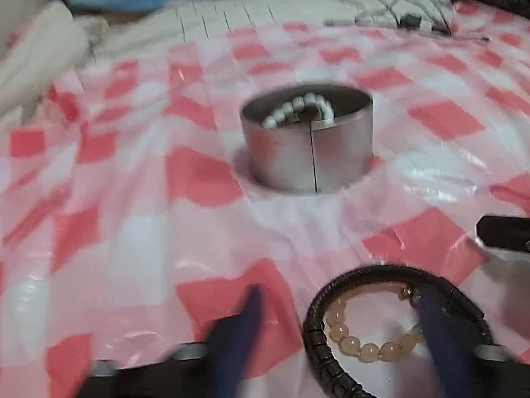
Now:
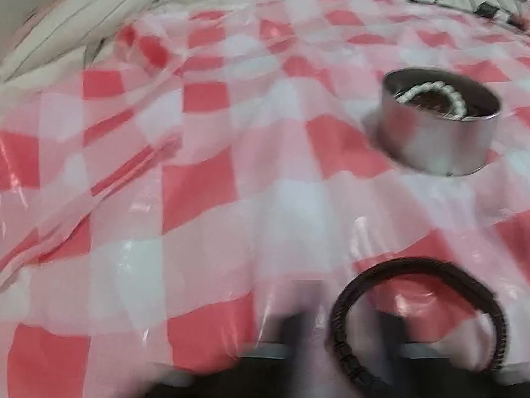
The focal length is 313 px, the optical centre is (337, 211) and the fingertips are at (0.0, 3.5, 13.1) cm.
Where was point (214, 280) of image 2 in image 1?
[73, 316]
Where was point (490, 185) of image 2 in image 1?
[366, 195]
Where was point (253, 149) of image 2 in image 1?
[118, 191]
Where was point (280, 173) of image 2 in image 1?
[129, 211]
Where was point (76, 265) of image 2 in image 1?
out of view
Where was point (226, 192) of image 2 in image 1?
[92, 234]
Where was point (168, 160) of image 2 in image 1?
[58, 209]
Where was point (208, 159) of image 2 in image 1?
[88, 204]
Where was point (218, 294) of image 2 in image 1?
[75, 328]
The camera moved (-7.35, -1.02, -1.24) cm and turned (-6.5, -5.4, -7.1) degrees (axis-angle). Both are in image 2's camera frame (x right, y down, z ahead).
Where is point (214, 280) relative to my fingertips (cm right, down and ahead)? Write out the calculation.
In image 1: (73, 316)
Lens distortion: too large to triangulate
Depth ≈ 15.1 cm
Right of the camera ≈ -6.4 cm
Down from the camera ≈ 3.6 cm
Offset = (right, down, depth) - fingertips = (-6.4, 3.6, 15.1) - (0.0, 3.5, 13.1) = (-6.4, 0.1, 2.0) cm
Between the fingers? no
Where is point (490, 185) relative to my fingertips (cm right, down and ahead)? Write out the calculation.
In image 1: (366, 195)
Lens distortion: too large to triangulate
Depth ≈ 21.4 cm
Right of the camera ≈ 11.5 cm
Down from the camera ≈ -2.0 cm
Offset = (right, down, depth) - fingertips = (11.5, -2.0, 21.4) - (0.0, 3.5, 13.1) = (11.5, -5.5, 8.3) cm
Between the fingers? no
